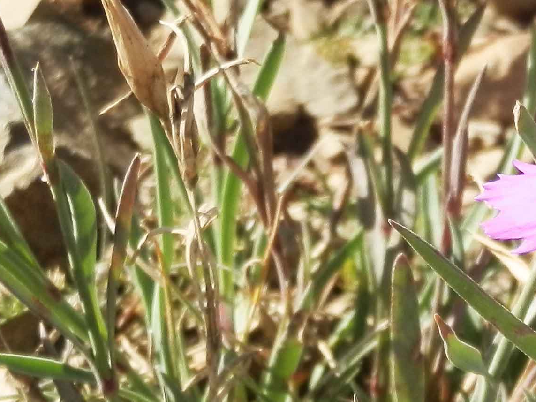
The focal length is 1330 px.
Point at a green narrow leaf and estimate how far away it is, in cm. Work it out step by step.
Position in the image: (233, 181)
Edges: (222, 294), (280, 34)
Apparent size = sqrt((280 - 222)^2 + (294 - 34)^2) = 266 px
Real size ≈ 5.7 cm
Distance from the camera = focal length * real size / apparent size = 1330 * 5.7 / 266 = 28.5 cm
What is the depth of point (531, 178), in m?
0.212
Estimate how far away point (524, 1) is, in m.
0.412
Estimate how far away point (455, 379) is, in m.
0.291
